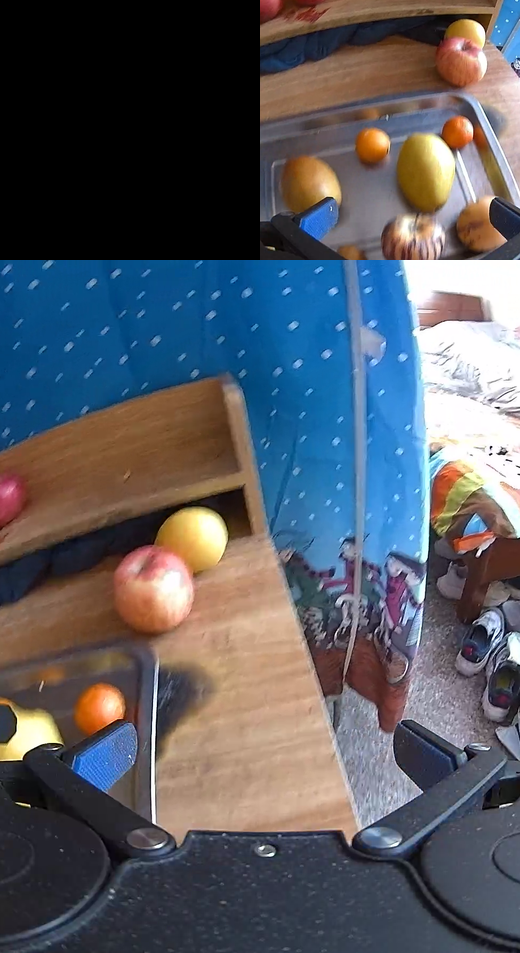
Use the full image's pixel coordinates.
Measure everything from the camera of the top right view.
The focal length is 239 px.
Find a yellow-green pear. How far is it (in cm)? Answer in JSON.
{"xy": [426, 171], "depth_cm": 19.7}
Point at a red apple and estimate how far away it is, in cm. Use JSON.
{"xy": [460, 65], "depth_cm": 27.0}
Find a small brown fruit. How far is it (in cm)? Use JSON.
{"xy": [352, 253], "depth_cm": 18.1}
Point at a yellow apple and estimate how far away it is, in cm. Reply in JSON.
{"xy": [465, 30], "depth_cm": 30.5}
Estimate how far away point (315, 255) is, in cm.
6.6
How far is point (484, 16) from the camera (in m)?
0.340
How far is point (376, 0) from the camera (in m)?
0.294
